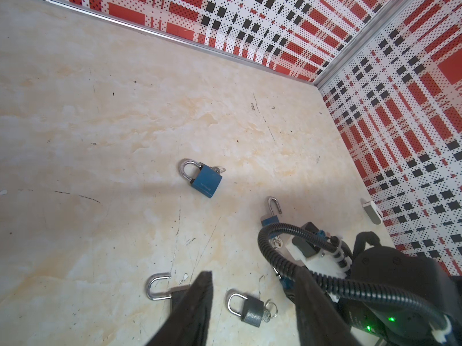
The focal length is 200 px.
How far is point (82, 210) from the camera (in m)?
0.244
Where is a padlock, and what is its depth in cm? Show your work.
Pixel: (205, 182)
Edge pixels: (180, 164), (218, 184)
Span in pixels = sqrt((218 - 180)**2 + (184 - 164)**2) = 43 px
True span ~ 7.2 cm
Distance = focal length * true span / span in pixels = 200 * 7.2 / 43 = 33.5 cm
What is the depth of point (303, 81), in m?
0.772
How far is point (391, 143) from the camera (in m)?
0.649
